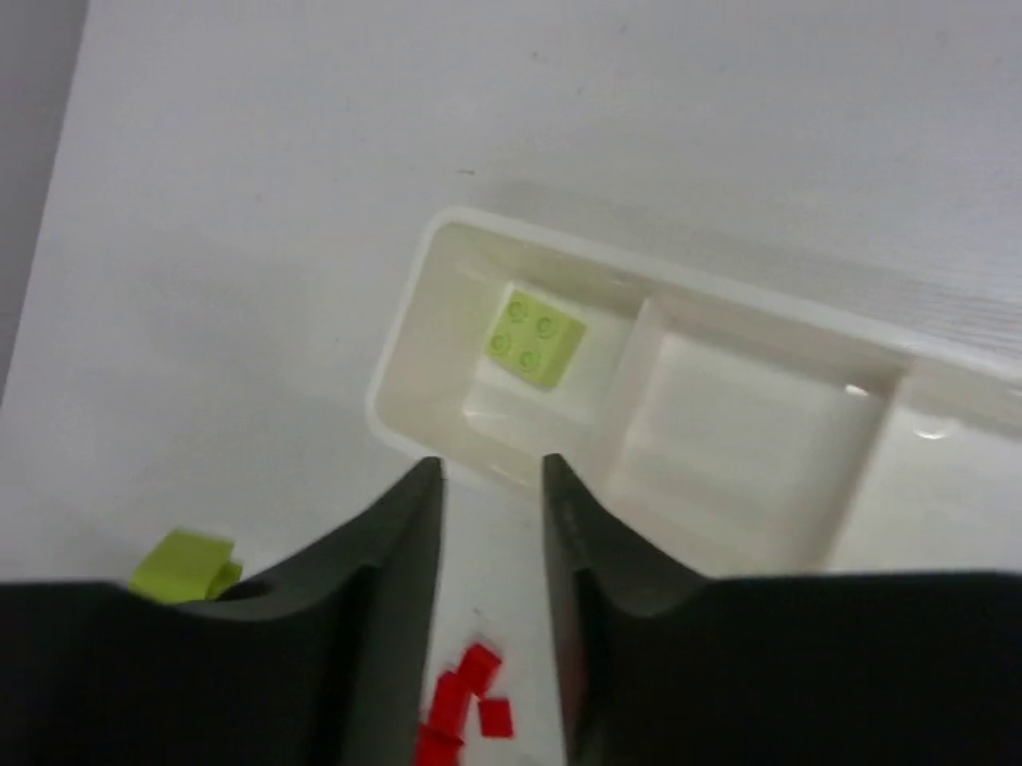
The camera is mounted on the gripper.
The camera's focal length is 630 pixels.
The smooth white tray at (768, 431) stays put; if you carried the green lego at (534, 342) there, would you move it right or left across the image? right
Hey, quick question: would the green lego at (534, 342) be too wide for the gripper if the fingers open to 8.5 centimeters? Nope.
